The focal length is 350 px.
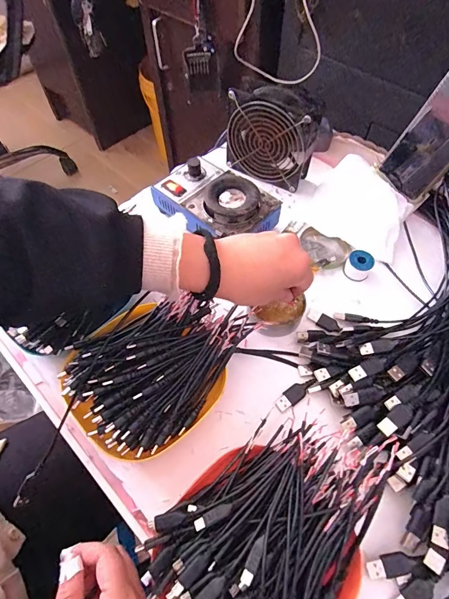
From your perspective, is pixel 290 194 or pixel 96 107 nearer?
pixel 290 194

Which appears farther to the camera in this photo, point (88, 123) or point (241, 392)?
point (88, 123)

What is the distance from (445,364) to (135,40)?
1.216m

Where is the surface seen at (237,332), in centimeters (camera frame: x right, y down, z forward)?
(1.3, 3.2, 34.4)

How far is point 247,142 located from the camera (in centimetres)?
49.7

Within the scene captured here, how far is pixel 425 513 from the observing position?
10.95 inches

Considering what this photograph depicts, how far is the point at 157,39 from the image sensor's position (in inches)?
30.88

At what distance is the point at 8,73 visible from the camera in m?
0.870

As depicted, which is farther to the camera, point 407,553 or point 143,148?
point 143,148

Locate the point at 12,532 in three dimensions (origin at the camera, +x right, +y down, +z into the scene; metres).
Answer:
(-0.204, 0.224, 0.337)

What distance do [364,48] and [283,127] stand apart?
19.9cm

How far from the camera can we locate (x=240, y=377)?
0.370 metres

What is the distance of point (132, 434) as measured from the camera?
295mm

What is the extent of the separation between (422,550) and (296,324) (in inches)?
8.69

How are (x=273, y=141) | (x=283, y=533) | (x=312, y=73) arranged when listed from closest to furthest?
(x=283, y=533)
(x=273, y=141)
(x=312, y=73)

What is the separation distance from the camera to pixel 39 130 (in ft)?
4.432

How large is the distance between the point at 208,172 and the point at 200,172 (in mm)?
15

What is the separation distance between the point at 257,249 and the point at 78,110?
140.1cm

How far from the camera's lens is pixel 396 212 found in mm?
448

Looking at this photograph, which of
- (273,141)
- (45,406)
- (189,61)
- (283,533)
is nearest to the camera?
(283,533)

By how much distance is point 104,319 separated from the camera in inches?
14.32

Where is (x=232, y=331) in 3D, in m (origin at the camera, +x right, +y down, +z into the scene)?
(0.008, 0.031, 0.343)

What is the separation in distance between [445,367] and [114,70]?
4.313 feet
